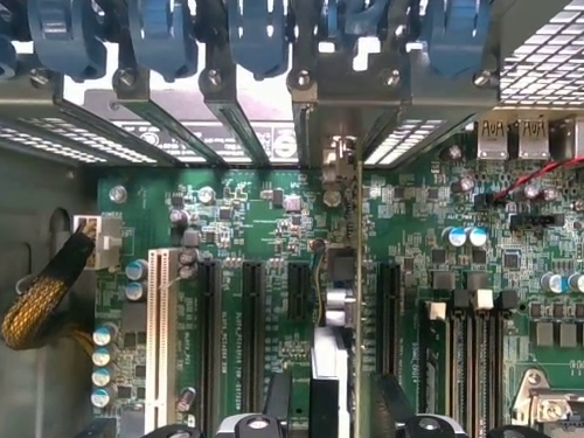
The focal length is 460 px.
dist the spot at pixel <130, 228> to the motherboard near <581, 268>: 21 cm
extra camera distance the spot at pixel <136, 240> compared to the spot at pixel <12, 26>: 11 cm
more remote of the spot at pixel <219, 20> and the spot at pixel <130, 228>: the spot at pixel <130, 228>
real distance the spot at pixel <219, 20> to the spot at pixel <430, 298>: 16 cm
the spot at pixel <370, 313> depth value: 21 cm
the motherboard near <581, 268> distance from lens: 21 cm
the spot at pixel <430, 298> distance to camera: 21 cm
measured depth of the spot at pixel <583, 282>: 20 cm
